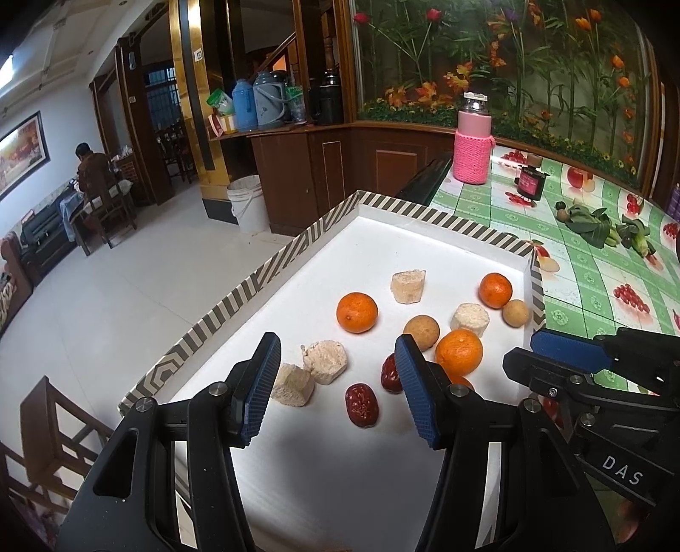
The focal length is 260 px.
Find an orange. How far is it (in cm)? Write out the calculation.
Pixel: (357, 311)
Edges: (337, 307), (376, 318)
Apparent span = √((376 - 337)² + (318 - 307)²) = 41 px
True span ≈ 3.0 cm
Distance = focal length · true span / apparent span = 260 · 3.0 / 41 = 19.0 cm
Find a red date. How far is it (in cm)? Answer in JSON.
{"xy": [360, 397], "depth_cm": 14.4}
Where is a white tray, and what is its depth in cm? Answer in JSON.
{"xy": [319, 482], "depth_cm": 11.8}
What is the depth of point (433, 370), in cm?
8.9
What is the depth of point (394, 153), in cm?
125.5
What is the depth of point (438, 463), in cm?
12.0
